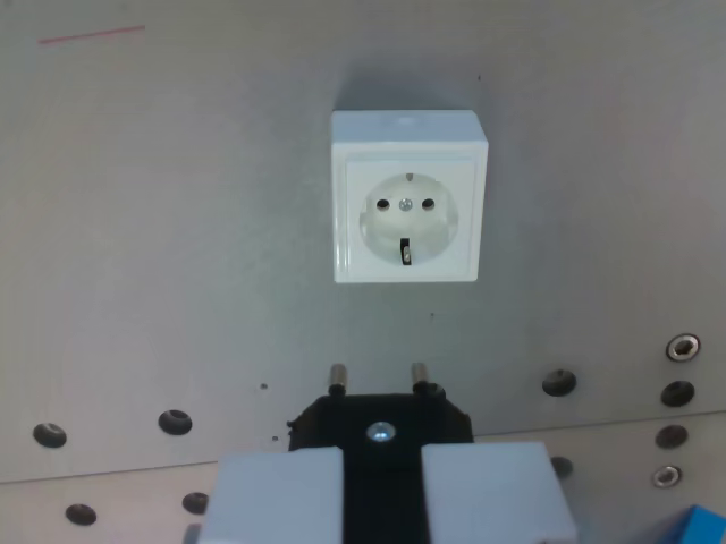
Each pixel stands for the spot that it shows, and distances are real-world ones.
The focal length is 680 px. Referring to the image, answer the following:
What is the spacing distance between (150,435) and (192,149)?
0.555ft

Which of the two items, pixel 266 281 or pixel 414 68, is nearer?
pixel 414 68

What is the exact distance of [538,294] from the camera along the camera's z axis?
13.65 inches

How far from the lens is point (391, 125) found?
28.5 cm

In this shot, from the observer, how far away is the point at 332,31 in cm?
29.0

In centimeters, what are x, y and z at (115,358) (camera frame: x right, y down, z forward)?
(-13.3, 4.2, 36.2)

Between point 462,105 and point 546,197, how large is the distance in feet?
0.197

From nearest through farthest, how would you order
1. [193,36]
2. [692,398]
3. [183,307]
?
1. [193,36]
2. [183,307]
3. [692,398]

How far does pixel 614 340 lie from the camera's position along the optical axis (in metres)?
0.360

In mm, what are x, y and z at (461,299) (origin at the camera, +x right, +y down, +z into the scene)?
(47, 10, 348)

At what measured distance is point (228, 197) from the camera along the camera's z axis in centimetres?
32.2

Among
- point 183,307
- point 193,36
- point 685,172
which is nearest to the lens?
point 193,36

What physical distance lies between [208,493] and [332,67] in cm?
25.5

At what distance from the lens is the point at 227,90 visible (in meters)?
0.300

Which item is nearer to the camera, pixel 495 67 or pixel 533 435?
pixel 495 67

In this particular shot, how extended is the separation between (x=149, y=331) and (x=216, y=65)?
0.141 meters

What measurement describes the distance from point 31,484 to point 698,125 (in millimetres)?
401

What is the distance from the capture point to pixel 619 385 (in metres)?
0.374

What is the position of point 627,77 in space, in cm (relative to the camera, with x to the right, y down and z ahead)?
(11.2, -8.7, 29.9)

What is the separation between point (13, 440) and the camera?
387mm

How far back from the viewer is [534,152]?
0.313m

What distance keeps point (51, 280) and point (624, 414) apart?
30.9 cm
